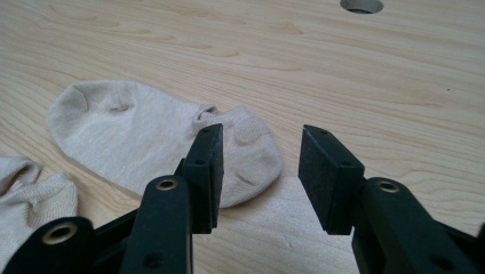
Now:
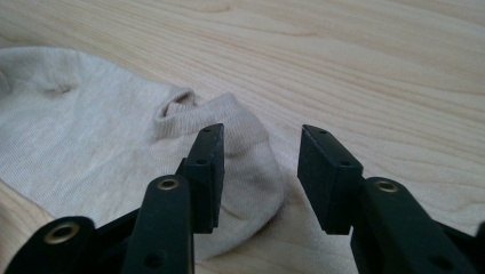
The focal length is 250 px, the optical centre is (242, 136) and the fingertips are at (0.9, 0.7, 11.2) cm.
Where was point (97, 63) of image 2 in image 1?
[149, 89]
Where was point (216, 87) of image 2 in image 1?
[232, 105]
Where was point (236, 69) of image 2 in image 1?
[245, 93]
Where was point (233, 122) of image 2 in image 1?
[246, 122]
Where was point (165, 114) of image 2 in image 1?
[199, 118]
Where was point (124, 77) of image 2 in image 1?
[167, 98]
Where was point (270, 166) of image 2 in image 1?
[272, 148]
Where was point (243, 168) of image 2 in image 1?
[254, 150]
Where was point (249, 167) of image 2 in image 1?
[259, 149]
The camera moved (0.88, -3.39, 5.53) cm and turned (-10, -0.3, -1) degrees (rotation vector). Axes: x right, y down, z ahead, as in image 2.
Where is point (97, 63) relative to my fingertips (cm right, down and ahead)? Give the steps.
Same point in image 1: (149, 89)
Lens distortion: small
With the camera's turn undone = (149, 89) rotated by (10, 0.3, 1) degrees = (147, 40)
Parallax in x = 147 - 97 = 50 px
Pixels from centre = 147 - 242 = -95 px
Depth = (focal length * move right - pixels from centre * move ahead) / parallax = (250 * 0.88 - (-95) * 5.53) / 50 = (220 - (-525.35)) / 50 = 745.35 / 50 = 14.9 cm
Right of the camera = (x - centre x) * depth / focal length = (97 - 242) * 14.9 / 250 = -8.6 cm
Down from the camera = (y - centre y) * depth / focal length = (63 - 136) * 14.9 / 250 = -4.4 cm
From the fingertips = (right, down, depth) - fingertips = (-8.6, -4.4, 14.9) - (0.9, 0.7, 11.2) = (-9.5, -5.1, 3.7) cm
Would closing now pinch that exact spot? no
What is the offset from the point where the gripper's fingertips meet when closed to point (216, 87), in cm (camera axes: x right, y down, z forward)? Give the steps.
Same point in image 1: (232, 105)
Lens distortion: small
With the camera's turn undone = (232, 105) rotated by (10, 0.3, 1) degrees = (234, 59)
Parallax in y = 59 - 87 = -28 px
Pixels from centre = 59 - 136 = -77 px
Depth = (focal length * move down - pixels from centre * move ahead) / parallax = (250 * (-3.39) - (-77) * 5.53) / (-28) = (-847.5 - (-425.81)) / (-28) = -421.69 / (-28) = 15.1 cm
Right of the camera = (x - centre x) * depth / focal length = (216 - 242) * 15.1 / 250 = -1.6 cm
Down from the camera = (y - centre y) * depth / focal length = (87 - 136) * 15.1 / 250 = -3.0 cm
From the fingertips = (right, down, depth) - fingertips = (-1.6, -3.0, 15.1) - (0.9, 0.7, 11.2) = (-2.5, -3.7, 3.9) cm
Would closing now pinch that exact spot? no
